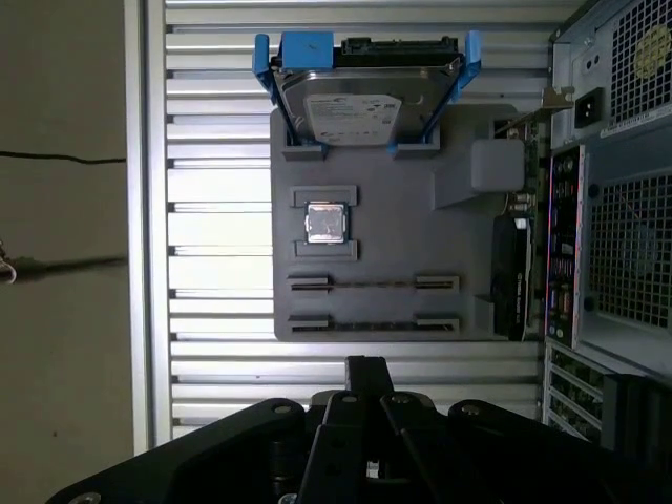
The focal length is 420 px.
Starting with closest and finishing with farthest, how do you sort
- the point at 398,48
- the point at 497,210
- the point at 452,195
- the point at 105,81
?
1. the point at 398,48
2. the point at 452,195
3. the point at 497,210
4. the point at 105,81

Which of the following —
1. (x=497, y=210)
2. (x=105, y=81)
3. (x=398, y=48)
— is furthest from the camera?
(x=105, y=81)

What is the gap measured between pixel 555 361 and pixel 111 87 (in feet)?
4.183

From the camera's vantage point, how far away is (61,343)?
1.175 m

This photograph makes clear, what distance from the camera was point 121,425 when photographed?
118.5 centimetres

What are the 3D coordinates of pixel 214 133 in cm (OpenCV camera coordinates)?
(-10.9, -11.0, 37.1)

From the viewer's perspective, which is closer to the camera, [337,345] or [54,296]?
[337,345]

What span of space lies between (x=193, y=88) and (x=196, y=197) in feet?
0.320

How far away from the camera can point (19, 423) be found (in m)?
1.198

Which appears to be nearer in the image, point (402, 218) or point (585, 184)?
point (585, 184)

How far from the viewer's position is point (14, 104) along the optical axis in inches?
45.46

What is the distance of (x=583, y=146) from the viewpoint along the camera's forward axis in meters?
0.308

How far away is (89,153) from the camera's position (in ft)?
3.787

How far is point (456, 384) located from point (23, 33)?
145.5 cm

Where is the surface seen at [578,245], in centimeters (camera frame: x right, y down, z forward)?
(18.4, -0.9, 31.4)

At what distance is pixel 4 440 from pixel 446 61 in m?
1.567

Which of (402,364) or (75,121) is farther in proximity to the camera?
(75,121)

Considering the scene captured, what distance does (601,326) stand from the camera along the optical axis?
288 mm

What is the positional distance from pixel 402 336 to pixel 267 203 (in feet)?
0.554

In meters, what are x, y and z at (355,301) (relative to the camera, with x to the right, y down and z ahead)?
(0.016, 0.039, 0.365)

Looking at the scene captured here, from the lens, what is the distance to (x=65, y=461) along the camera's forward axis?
120.4 cm

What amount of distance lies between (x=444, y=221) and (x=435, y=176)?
39 mm

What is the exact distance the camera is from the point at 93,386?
118.0cm
